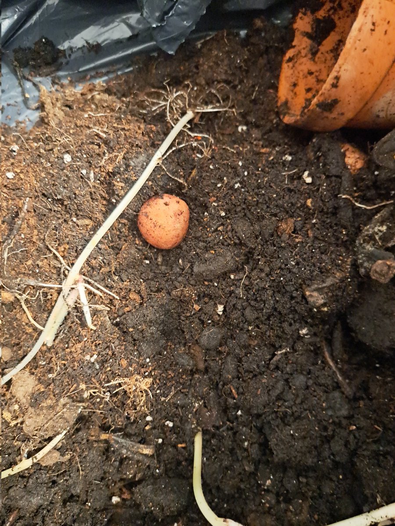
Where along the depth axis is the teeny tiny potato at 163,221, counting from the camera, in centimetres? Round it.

18cm.

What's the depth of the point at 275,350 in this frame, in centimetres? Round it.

18cm.

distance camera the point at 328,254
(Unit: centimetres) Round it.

18cm.

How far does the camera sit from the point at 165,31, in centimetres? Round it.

19cm.

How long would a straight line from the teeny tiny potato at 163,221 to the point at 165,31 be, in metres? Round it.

0.09m.

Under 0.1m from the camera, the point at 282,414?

No.

